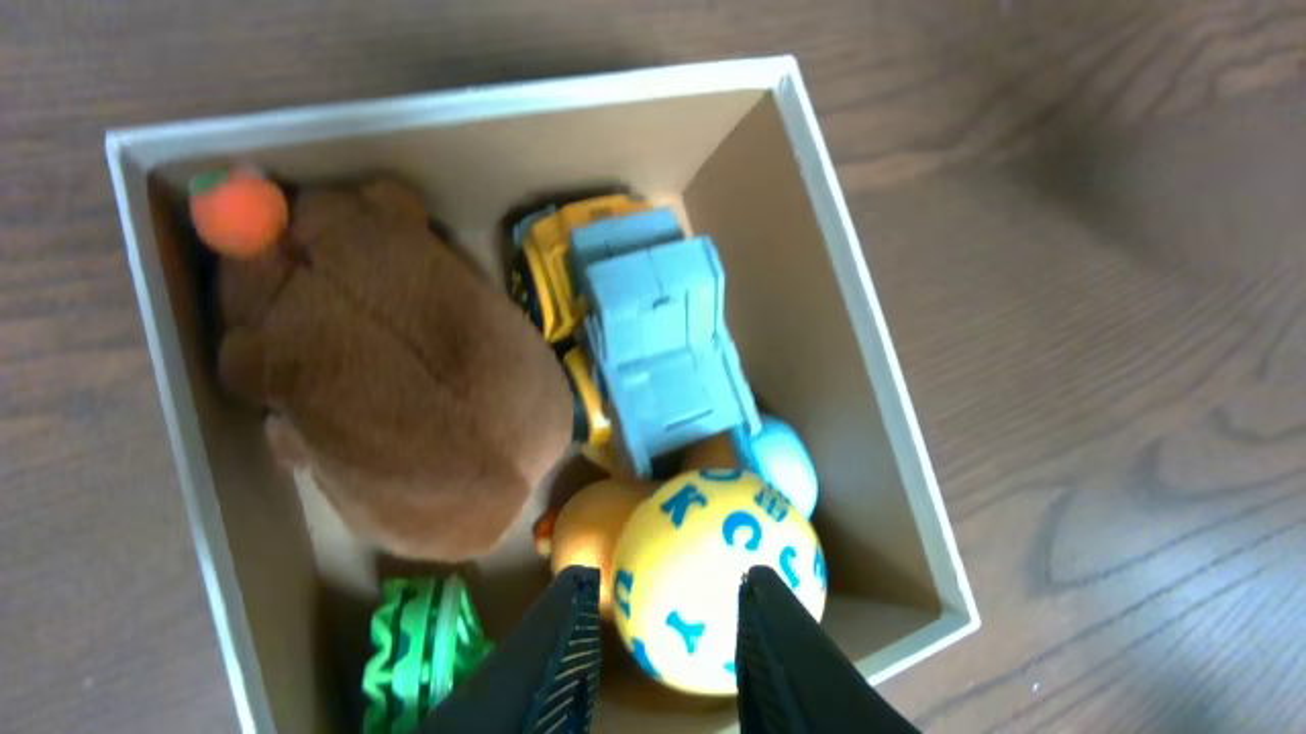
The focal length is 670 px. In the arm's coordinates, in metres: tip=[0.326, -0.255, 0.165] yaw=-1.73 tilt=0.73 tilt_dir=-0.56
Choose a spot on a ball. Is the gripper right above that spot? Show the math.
Ball: pixel (719, 527)
Spot straight below the gripper: (506, 542)
Offset right in the picture: about 0.043 m
Offset up in the picture: about 0.009 m
Picture right, in the arm's axes = (cos(yaw), sin(yaw)) = (cos(-1.73), sin(-1.73)) = (-0.159, -0.987)
Picture up, in the arm's axes = (-sin(yaw), cos(yaw)) = (0.987, -0.159)
Move = offset right * picture right + offset up * picture up = 0.043 * (-0.159, -0.987) + 0.009 * (0.987, -0.159) = (0.002, -0.044) m
New position = tip + move = (0.326, -0.255) + (0.002, -0.044) = (0.328, -0.299) m
Distance to move = sqrt(0.002^2 + (-0.044)^2) = 0.044 m
Lined up (within 0.02 m)? 0.044 >= 0.02, so no
